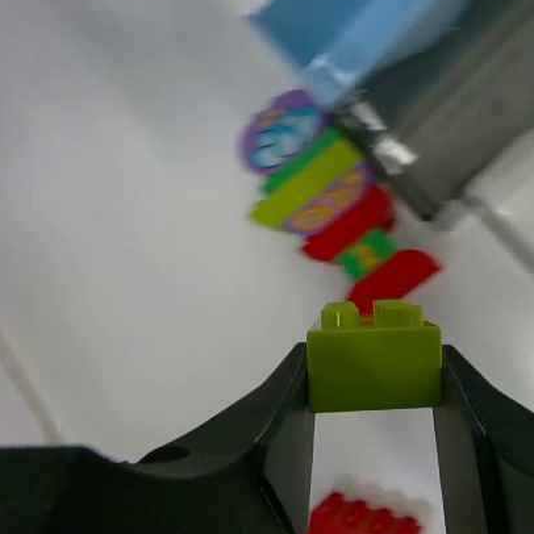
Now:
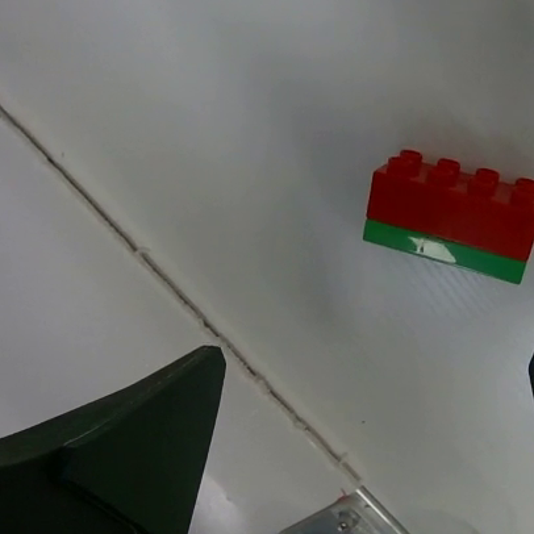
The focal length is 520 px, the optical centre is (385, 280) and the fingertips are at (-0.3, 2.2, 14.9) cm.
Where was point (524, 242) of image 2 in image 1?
out of view
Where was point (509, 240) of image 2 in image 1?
out of view
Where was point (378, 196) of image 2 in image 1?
[312, 530]
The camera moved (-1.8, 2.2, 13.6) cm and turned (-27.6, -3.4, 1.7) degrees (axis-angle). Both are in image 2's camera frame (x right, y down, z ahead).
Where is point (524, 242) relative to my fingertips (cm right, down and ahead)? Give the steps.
Same point in image 1: out of view, so can't triangulate
Depth by eye: about 18.4 cm
Right of the camera = (x - centre x) * depth / focal length = (524 - 385) * 18.4 / 520 = 4.9 cm
Down from the camera = (y - centre y) * depth / focal length = (242 - 280) * 18.4 / 520 = -1.3 cm
From the fingertips = (right, down, depth) - fingertips = (4.9, -1.3, 18.4) - (-0.3, 2.2, 14.9) = (5.2, -3.5, 3.5) cm
Between the fingers? no
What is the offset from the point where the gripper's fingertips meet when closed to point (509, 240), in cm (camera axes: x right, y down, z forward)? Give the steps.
Same point in image 1: out of view, so can't triangulate
Depth by eye: about 18.5 cm
Right of the camera = (x - centre x) * depth / focal length = (509 - 385) * 18.5 / 520 = 4.4 cm
Down from the camera = (y - centre y) * depth / focal length = (240 - 280) * 18.5 / 520 = -1.4 cm
From the fingertips = (right, down, depth) - fingertips = (4.4, -1.4, 18.5) - (-0.3, 2.2, 14.9) = (4.7, -3.6, 3.6) cm
Between the fingers? no
